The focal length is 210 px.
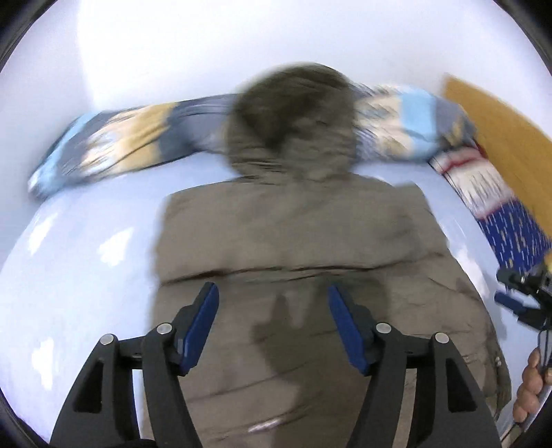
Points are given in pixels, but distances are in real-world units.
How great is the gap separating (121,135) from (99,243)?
37.1 centimetres

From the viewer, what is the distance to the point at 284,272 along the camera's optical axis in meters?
0.261

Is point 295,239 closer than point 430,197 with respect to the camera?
Yes

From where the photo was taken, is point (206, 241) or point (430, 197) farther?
point (430, 197)

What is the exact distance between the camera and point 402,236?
1.006ft

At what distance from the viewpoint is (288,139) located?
45.9cm

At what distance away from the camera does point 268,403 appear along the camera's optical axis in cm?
16.0

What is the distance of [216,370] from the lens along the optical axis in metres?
0.180

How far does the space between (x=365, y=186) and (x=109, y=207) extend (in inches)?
23.70

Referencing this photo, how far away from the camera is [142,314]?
0.240 meters

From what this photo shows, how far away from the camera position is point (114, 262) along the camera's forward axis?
29.5 cm

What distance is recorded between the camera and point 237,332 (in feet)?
0.695

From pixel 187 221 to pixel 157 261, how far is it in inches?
2.79

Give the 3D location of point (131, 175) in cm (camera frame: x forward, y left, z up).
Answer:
(48.5, 40.5, 15.6)

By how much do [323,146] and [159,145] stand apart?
0.415 m

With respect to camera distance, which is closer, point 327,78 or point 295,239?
point 295,239

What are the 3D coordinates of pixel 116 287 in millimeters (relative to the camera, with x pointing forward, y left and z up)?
(263, 257, -91)

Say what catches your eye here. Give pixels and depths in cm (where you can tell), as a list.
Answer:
- olive-brown padded hooded coat (297, 248): 27.5 cm
- wooden headboard (507, 131)
